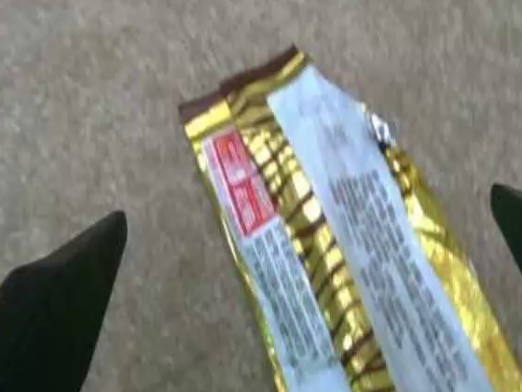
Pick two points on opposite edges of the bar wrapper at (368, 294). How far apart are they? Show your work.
Actual span ~ 7.0 cm
Endpoints: (265, 344), (461, 249)
Apparent span = sqrt((461 - 265)**2 + (344 - 249)**2) = 218 px
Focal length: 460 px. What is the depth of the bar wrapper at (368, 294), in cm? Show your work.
Depth = focal length * actual span / apparent span = 460 * 7.0 / 218 = 14.8 cm
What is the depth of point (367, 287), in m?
0.148
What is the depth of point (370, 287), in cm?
14.8
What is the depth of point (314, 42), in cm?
18.7
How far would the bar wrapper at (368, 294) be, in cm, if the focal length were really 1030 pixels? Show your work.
Depth = focal length * actual span / apparent span = 1030 * 7.0 / 218 = 33.1 cm
